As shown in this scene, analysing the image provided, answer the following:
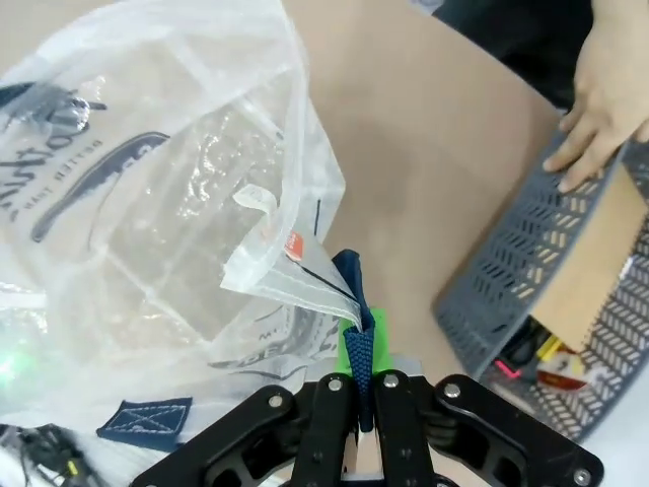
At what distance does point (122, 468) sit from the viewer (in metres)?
0.51

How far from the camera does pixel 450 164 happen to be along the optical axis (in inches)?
14.49

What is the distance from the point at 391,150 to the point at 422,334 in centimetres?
21.1

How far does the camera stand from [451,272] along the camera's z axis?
1.298 feet

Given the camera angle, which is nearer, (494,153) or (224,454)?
(224,454)

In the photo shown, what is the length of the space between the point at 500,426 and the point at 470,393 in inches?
0.65

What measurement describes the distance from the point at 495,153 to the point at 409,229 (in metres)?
0.13

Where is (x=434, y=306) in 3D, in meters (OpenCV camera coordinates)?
(0.125, 0.065, 0.405)

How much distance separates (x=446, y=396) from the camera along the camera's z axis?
10.1 cm

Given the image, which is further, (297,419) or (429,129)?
(429,129)

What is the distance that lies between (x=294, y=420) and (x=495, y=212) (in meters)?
0.36

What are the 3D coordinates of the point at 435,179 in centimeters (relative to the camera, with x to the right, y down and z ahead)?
(11.6, -7.5, 37.1)

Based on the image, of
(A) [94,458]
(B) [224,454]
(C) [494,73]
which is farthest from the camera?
(A) [94,458]

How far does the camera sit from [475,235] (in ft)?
1.27

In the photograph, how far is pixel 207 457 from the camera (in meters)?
0.08

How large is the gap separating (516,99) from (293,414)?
0.40 m

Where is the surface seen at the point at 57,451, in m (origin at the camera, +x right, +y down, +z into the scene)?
(-0.483, 0.364, 0.463)

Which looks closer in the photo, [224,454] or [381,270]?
[224,454]

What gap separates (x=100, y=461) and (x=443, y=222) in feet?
2.24

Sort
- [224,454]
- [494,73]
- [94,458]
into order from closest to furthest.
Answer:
[224,454] → [494,73] → [94,458]

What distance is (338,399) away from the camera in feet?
0.32

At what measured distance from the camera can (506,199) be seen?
0.38m

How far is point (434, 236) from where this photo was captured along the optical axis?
1.264 feet
